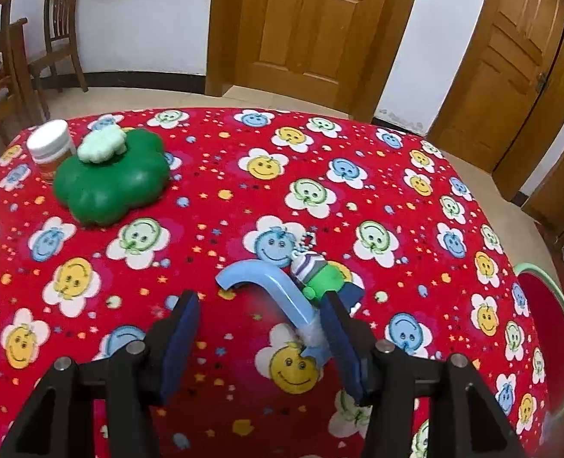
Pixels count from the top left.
Query: Measure how much further back the table near <220, 185> is relative to the point at <361, 306>. Use centimetres. A rough figure will do. Tell me briefly.
Result: Around 4 centimeters deeper.
Query: Checking: how far is the blue hook near <276, 292> from my camera right now, in centimetres? A rough figure will do. Tell me briefly.
Result: The depth is 13 centimeters.
Query: Identify the one closer to the camera: the point at <244, 446> or the point at <384, 206>. Tell me briefly.
Result: The point at <244, 446> is closest.
Query: How much distance separates the camera from the point at <327, 404>, in centimetres? A rough figure will do. Tell me briefly.
Result: The camera is 11 centimeters from the point at <327, 404>.
Query: Give the depth of the point at <418, 267> relative to the camera. Use centimetres. A rough figure will do. Tell me briefly.
Result: The depth is 18 centimeters.
Query: I wonder if the point at <386, 99> is further away from the camera than the point at <297, 136>. (Y/N)
Result: Y
Query: What distance separates the blue hook near <276, 292> from the table near <220, 185>, in centimetres? A rough figure will do. Tell me briefly.
Result: Straight line: 10 centimeters.
